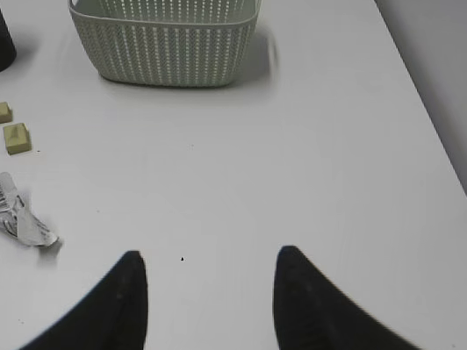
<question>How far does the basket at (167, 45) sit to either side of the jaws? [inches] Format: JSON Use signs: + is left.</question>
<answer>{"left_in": 1.6}</answer>
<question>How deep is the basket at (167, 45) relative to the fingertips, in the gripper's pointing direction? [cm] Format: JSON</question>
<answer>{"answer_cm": 37.8}</answer>
